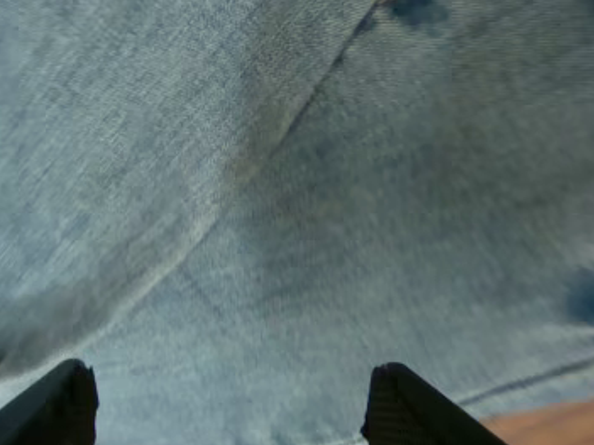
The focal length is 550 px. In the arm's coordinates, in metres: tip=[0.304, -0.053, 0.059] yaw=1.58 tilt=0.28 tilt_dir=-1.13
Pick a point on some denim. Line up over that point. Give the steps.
Denim: at (225, 141)
Spot straight below the gripper: (293, 195)
Error right in the image ~ -0.020 m
Error up in the image ~ 0.014 m
Image right, in the arm's axes = (cos(yaw), sin(yaw)) = (cos(1.58), sin(1.58)) = (-0.009, 1.000)
Image up, in the arm's axes = (-sin(yaw), cos(yaw)) = (-1.000, -0.009)
Move = error right * image right + error up * image up = -0.020 * (-0.009, 1.000) + 0.014 * (-1.000, -0.009) = (-0.014, -0.020) m
New position = tip + move = (0.304, -0.053) + (-0.014, -0.020) = (0.290, -0.073) m
Length of the move = sqrt((-0.014)**2 + (-0.020)**2) = 0.024 m
Lined up already (within 0.02 m)? 0.024 >= 0.02, so no
